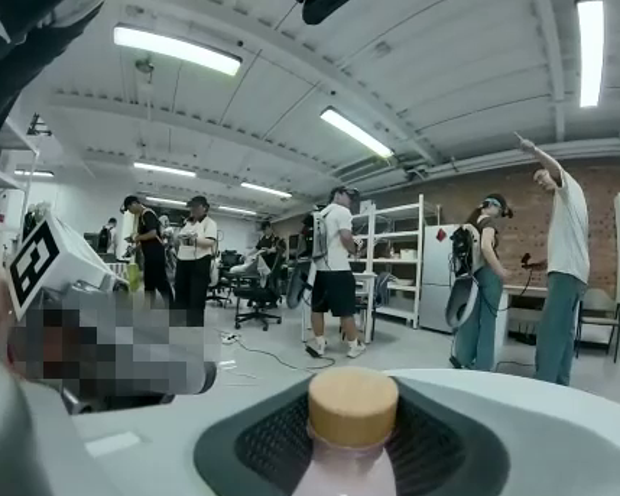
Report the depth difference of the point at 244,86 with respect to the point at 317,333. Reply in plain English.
The range offset of the point at 244,86 beyond the point at 317,333 is 0.46 meters.
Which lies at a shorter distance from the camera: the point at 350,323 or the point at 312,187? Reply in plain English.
Depth-wise, of the point at 350,323 and the point at 312,187, the nearer is the point at 350,323.
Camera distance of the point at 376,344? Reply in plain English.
The point at 376,344 has a depth from the camera of 2.19 meters.
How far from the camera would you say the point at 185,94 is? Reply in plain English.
Measured from the camera, the point at 185,94 is 2.50 meters away.
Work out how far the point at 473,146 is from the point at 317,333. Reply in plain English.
The point at 473,146 and the point at 317,333 are 3.50 meters apart.
